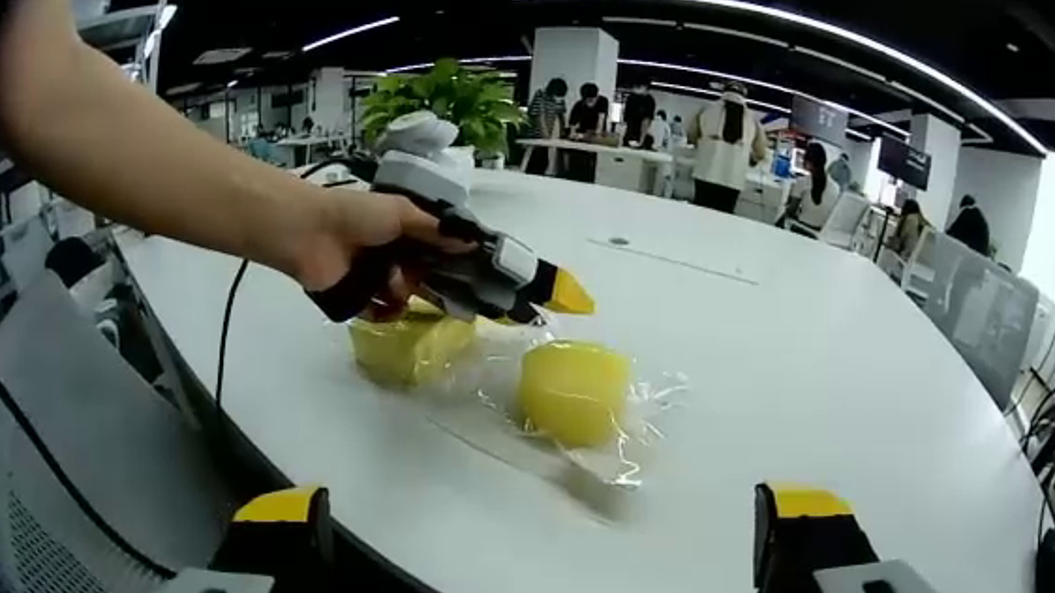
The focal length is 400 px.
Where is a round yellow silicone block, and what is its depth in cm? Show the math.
Pixel: (571, 381)
Edges: (520, 384), (624, 403)
Size in the image = √((624 − 520)² + (403 − 384)²) = 106 px
Real size ≈ 7.0 cm
Depth = focal length × real size ÷ size in the image = 400 × 7.0 ÷ 106 = 26.4 cm
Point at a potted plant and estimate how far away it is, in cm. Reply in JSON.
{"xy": [468, 98], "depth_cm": 73.7}
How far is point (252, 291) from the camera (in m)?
0.41
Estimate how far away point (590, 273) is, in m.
0.53
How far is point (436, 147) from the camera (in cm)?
24.4
